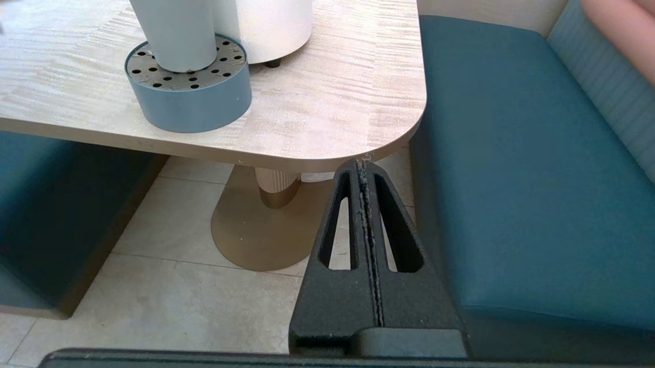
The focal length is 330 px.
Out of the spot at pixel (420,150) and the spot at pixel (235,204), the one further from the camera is the spot at pixel (235,204).
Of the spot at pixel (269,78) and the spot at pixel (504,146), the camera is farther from the spot at pixel (504,146).
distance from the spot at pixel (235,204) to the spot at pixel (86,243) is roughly 43 centimeters
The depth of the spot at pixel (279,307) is 91 centimeters.
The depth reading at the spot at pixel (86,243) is 85 centimeters.
